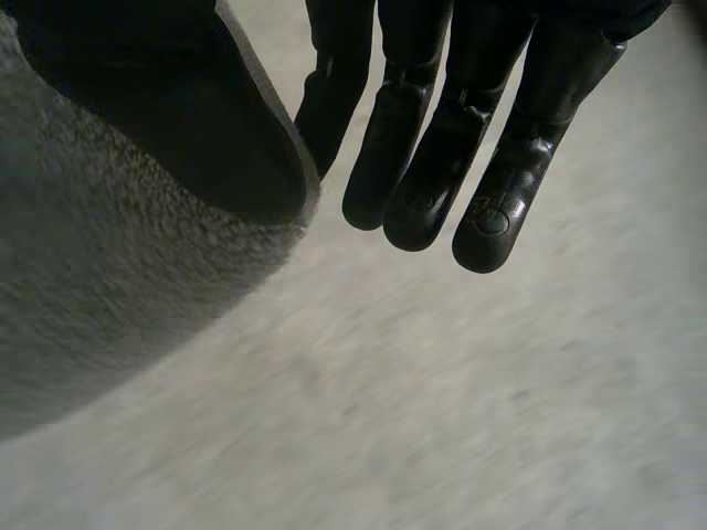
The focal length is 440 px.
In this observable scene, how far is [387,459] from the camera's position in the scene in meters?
0.547

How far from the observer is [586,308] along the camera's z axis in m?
0.709

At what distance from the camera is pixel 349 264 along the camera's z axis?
1.962 ft

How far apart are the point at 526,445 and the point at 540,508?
8.4 centimetres

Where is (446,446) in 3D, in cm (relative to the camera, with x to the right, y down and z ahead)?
(12.9, 24.7, 57.7)

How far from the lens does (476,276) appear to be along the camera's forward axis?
66.0 centimetres

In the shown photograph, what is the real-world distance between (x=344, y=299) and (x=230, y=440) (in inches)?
8.59

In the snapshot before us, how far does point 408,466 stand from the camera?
55.3cm

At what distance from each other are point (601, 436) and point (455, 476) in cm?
26.3

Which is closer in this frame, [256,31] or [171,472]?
[171,472]

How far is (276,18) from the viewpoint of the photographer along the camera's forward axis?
26.29 inches

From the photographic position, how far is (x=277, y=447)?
1.671 feet

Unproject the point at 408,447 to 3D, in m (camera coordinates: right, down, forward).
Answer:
(0.075, 0.240, 0.559)

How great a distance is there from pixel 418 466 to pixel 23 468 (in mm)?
435

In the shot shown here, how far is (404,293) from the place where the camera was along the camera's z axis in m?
0.614

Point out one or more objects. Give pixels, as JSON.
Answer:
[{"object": "towel", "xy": [101, 277]}]

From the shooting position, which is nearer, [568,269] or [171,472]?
[171,472]
